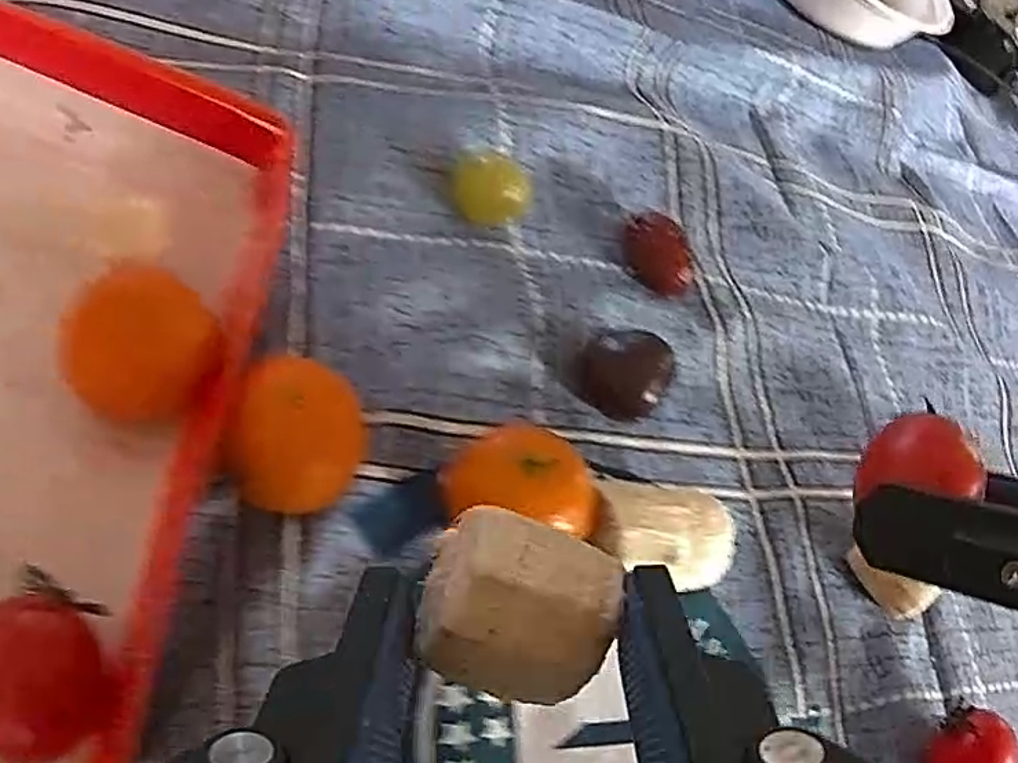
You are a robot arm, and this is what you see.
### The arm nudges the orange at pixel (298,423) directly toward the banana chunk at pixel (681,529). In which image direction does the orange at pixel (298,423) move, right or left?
right

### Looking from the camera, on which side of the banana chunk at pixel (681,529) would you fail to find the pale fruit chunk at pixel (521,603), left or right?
right

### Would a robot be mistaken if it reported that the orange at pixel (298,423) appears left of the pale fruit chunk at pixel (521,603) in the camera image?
no

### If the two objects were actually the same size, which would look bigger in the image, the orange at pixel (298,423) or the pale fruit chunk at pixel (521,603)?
the pale fruit chunk

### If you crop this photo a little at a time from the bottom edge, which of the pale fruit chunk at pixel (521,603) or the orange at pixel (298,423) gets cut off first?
the pale fruit chunk

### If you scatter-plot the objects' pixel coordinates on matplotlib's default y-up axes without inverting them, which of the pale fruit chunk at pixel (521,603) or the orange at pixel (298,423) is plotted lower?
the orange

